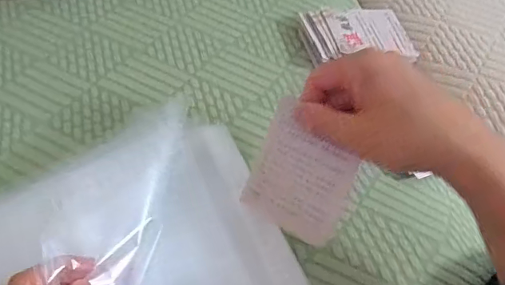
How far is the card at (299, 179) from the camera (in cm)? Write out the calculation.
Opposite edges: (296, 99), (250, 207)
Real size ≈ 9.0 cm
Size in pixels = √((296 − 250)² + (207 − 99)²) = 117 px
Focal length ≈ 450 px
Distance = focal length × real size ÷ size in pixels = 450 × 9.0 ÷ 117 = 34.6 cm
